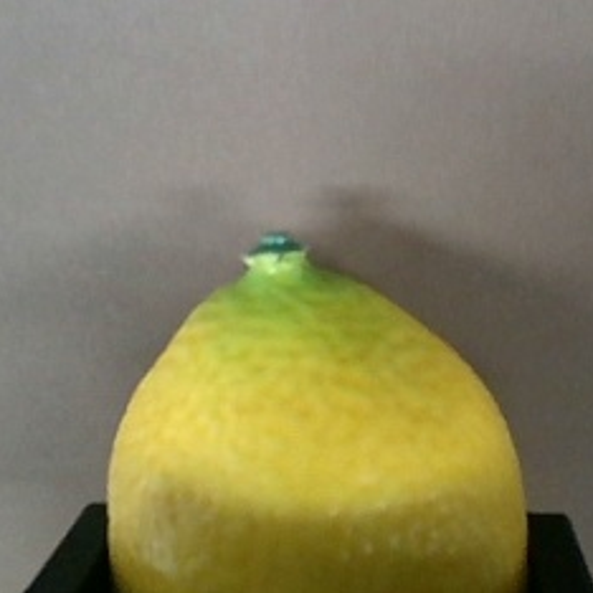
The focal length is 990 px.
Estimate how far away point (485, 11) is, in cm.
14.7
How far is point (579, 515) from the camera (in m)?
0.18
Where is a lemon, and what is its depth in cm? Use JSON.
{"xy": [320, 505], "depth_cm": 12.3}
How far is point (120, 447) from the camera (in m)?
0.14
